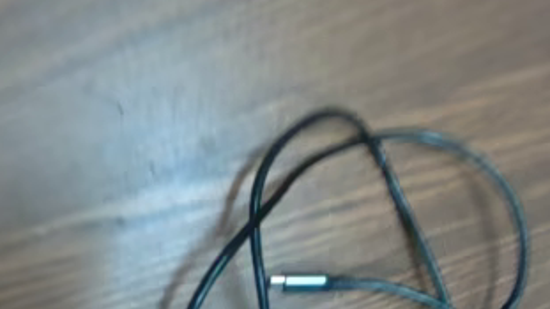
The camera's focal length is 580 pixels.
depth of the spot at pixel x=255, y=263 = 28.5 cm
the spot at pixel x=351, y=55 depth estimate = 32.6 cm
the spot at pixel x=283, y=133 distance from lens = 30.6 cm
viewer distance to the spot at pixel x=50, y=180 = 26.5 cm
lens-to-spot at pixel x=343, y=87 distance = 32.1 cm
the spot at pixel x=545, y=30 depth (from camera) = 37.0 cm
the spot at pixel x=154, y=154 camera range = 28.3 cm
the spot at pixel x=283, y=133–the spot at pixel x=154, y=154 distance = 6.9 cm
